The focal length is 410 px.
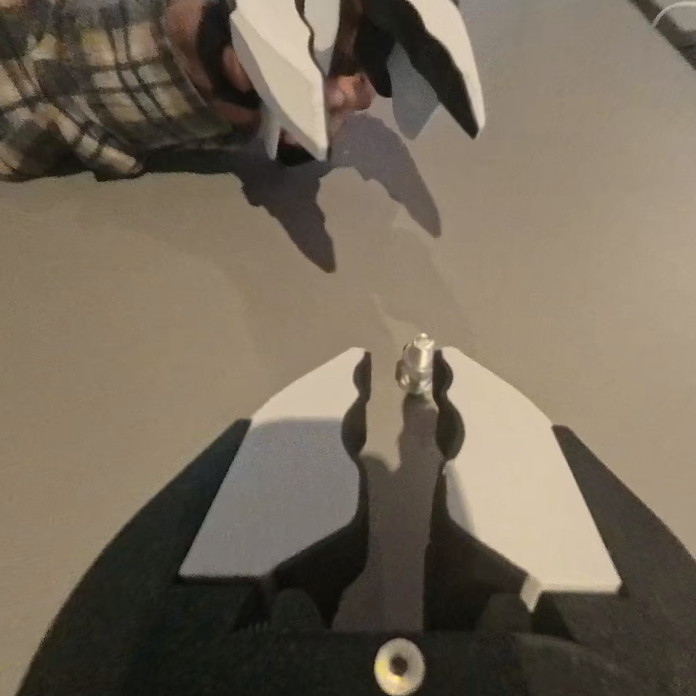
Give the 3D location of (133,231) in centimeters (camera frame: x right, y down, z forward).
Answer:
(-12.6, -6.7, 27.7)

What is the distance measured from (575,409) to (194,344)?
197 mm

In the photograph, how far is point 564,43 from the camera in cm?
37.5

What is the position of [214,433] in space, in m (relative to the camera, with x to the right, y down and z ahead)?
(-0.060, 0.042, 0.199)

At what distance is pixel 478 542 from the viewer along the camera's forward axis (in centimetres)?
6.3

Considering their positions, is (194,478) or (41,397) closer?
(194,478)

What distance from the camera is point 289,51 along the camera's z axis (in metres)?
0.159

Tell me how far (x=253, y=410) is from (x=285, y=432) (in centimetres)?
11.8

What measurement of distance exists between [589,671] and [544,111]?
38.0 centimetres

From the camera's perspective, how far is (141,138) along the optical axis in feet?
0.938

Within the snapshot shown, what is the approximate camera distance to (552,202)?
268 millimetres

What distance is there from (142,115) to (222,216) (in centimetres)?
6.6

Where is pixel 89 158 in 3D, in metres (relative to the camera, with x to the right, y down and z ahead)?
(-0.153, -0.112, 0.287)

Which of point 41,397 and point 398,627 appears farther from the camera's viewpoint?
point 41,397

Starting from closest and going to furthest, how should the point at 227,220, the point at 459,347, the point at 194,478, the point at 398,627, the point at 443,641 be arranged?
the point at 443,641, the point at 194,478, the point at 398,627, the point at 459,347, the point at 227,220

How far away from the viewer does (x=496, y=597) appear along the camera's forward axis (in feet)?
0.180

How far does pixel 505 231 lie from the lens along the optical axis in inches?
10.09

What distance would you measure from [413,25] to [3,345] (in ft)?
0.816

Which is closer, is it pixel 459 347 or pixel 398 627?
pixel 398 627

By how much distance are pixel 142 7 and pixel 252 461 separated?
0.879 feet

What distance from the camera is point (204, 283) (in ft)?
0.821

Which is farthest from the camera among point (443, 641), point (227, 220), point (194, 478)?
point (227, 220)

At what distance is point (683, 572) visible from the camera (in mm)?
55
